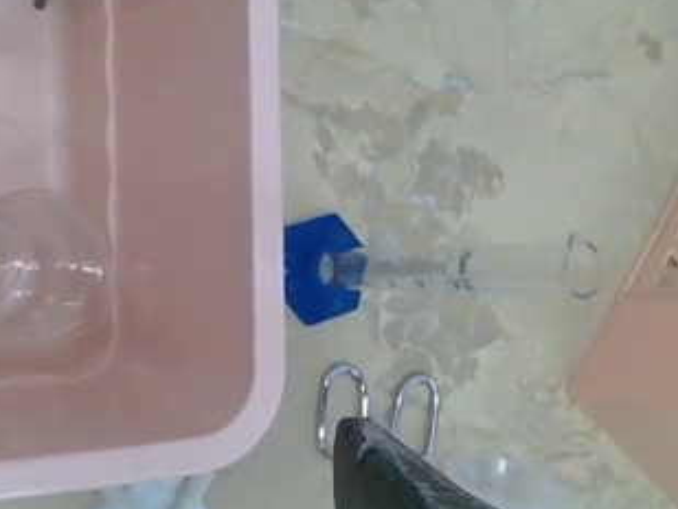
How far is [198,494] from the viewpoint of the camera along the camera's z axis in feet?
1.435

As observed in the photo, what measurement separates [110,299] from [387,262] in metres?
0.158

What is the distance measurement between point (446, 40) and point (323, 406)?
0.209m

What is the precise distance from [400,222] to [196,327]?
0.208m

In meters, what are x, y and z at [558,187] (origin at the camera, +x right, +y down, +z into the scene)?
(0.124, -0.039, 0.577)

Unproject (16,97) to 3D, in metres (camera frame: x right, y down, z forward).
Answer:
(-0.139, -0.068, 0.392)

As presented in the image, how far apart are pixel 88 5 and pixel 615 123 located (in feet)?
1.110

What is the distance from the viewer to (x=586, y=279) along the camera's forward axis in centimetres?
58.8

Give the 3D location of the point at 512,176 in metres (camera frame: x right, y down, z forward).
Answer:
(0.095, -0.044, 0.556)

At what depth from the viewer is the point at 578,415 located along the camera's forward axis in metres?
0.586

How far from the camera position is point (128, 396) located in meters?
0.344

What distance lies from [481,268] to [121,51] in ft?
0.834

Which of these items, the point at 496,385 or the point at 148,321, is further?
the point at 496,385

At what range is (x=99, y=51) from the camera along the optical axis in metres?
0.405

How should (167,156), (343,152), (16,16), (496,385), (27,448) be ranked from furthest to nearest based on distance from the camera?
(496,385)
(343,152)
(16,16)
(167,156)
(27,448)

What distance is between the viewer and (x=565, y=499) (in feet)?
1.902

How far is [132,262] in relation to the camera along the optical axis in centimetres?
36.3

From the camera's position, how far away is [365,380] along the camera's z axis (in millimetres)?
498

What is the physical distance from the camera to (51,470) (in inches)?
10.12

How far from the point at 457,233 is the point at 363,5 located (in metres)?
0.133

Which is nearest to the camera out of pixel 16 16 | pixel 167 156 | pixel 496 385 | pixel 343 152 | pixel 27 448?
pixel 27 448

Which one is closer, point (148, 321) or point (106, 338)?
point (148, 321)

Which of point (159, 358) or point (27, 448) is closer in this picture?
point (27, 448)
